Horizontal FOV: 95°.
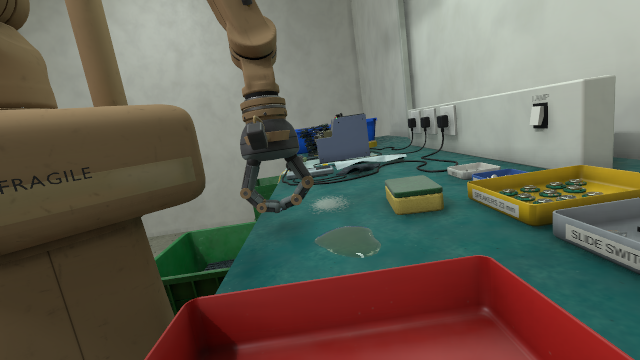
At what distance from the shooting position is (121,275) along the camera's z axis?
36.6 cm

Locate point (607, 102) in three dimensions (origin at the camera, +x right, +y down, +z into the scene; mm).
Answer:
(425, -114, 434)

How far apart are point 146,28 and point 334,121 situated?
2692 millimetres

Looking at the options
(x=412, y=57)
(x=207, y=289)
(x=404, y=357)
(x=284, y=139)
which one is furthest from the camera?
(x=412, y=57)

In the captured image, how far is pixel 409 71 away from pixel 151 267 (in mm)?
1440

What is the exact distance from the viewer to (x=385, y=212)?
1.372 ft

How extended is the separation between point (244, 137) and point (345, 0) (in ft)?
9.56

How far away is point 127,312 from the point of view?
1.199ft

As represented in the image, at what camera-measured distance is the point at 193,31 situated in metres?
2.77

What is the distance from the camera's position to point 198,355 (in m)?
0.18

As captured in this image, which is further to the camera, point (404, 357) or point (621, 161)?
point (621, 161)

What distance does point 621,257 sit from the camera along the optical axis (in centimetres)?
21.2

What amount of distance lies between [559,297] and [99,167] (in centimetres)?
42.8

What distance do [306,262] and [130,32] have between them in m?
3.36

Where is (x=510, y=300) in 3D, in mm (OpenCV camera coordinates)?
(106, 67, 164)

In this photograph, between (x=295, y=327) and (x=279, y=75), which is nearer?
(x=295, y=327)

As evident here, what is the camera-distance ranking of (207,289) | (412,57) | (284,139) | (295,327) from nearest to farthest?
(295,327) → (284,139) → (207,289) → (412,57)

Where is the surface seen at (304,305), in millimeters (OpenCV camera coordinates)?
(-10, 79, 185)

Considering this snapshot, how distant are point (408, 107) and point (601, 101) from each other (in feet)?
3.64

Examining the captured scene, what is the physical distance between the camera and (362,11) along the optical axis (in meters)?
2.36

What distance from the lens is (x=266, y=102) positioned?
366 millimetres

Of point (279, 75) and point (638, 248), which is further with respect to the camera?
point (279, 75)

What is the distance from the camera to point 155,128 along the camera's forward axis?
36.1cm
